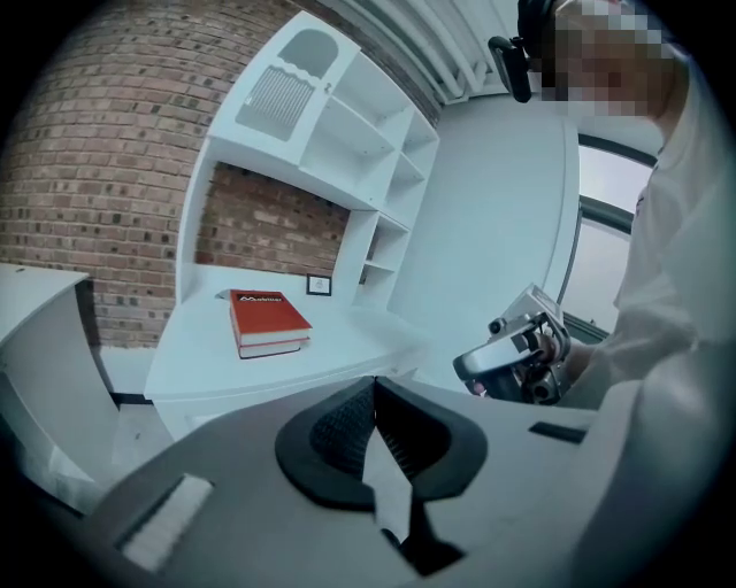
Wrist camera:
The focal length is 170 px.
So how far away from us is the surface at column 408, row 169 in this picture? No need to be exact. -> 0.85 meters
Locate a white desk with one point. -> column 345, row 346
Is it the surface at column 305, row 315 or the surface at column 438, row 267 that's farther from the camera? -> the surface at column 438, row 267
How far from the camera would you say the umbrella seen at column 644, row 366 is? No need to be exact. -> I'd need a view that shows the umbrella, and this one doesn't.
